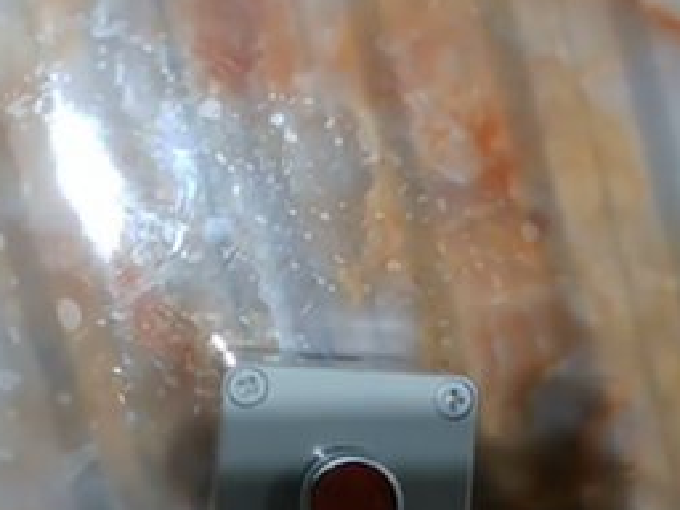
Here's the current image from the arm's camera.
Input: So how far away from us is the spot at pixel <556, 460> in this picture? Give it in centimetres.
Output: The camera is 44 cm from the spot at pixel <556, 460>.
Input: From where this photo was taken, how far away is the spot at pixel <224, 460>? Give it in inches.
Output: It's 13 in away.
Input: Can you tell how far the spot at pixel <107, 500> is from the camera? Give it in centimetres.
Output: The camera is 42 cm from the spot at pixel <107, 500>.
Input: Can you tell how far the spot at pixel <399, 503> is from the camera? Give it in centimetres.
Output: Somewhere near 34 cm.
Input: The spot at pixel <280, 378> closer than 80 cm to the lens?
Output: Yes
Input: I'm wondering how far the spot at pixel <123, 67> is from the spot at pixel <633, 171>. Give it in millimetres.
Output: That's roughly 185 mm.
